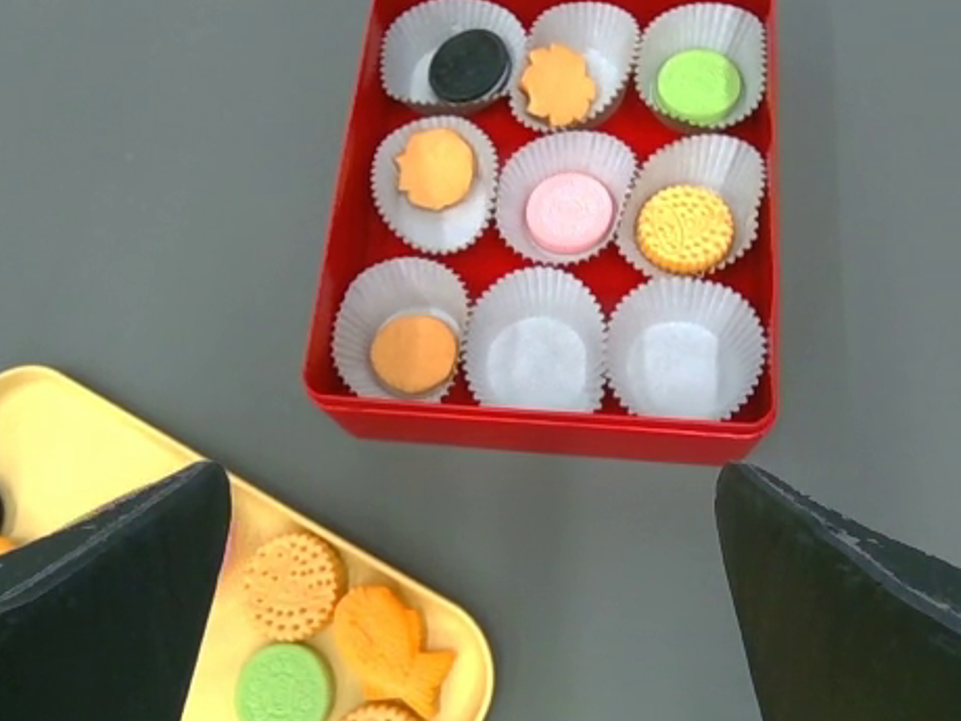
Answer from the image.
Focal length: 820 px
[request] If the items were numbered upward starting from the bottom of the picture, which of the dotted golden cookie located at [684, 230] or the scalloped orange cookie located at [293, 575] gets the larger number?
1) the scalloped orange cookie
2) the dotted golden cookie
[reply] 2) the dotted golden cookie
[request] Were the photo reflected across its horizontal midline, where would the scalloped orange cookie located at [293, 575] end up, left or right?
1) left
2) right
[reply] 1) left
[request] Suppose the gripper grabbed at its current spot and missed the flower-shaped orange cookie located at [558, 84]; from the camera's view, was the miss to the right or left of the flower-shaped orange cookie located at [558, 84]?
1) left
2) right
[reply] 1) left
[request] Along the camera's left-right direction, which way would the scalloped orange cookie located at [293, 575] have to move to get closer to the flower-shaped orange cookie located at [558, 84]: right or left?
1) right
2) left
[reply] 1) right
